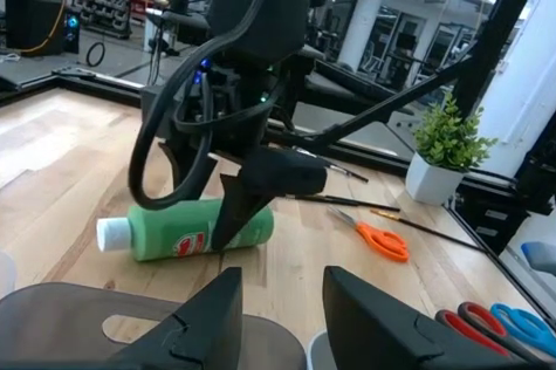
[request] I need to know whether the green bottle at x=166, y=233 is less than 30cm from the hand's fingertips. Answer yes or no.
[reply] yes
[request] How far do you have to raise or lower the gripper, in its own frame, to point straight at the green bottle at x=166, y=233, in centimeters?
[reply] down by 6.8cm
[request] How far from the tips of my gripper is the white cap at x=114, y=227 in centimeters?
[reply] about 23.4cm
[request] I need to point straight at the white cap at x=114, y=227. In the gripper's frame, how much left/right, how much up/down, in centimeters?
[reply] left by 12.3cm / down by 6.0cm
